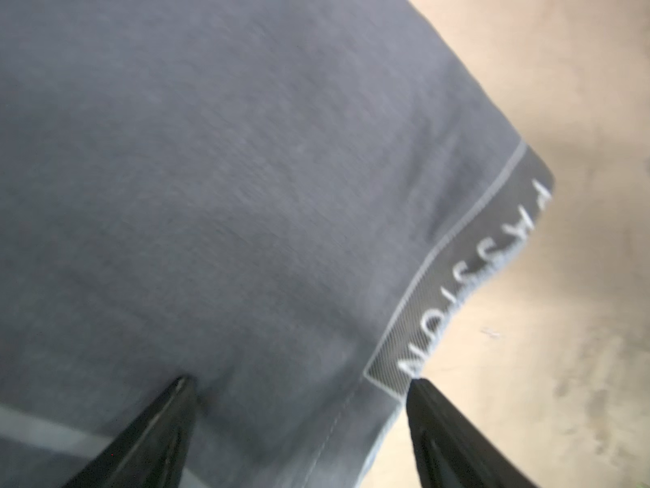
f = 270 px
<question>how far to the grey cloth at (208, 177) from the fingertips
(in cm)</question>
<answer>7.7 centimetres.</answer>
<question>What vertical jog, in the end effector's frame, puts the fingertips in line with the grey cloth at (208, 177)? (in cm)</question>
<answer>Up by 6.4 centimetres.</answer>
